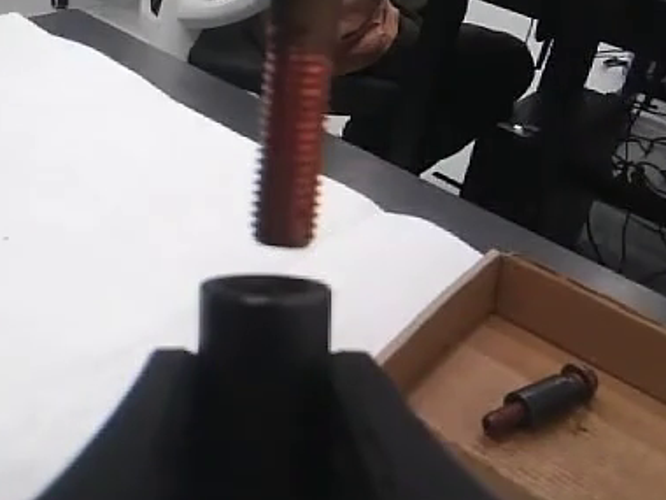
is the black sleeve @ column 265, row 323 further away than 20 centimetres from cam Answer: no
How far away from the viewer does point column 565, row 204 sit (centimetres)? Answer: It's about 184.8 centimetres away.
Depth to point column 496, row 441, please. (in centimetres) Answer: Somewhere near 43.7 centimetres.
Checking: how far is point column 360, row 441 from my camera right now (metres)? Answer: About 0.094 metres from the camera.
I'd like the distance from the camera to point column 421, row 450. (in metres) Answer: The camera is 0.093 metres from point column 421, row 450.
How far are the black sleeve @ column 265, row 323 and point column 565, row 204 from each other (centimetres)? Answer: They're about 181.2 centimetres apart.
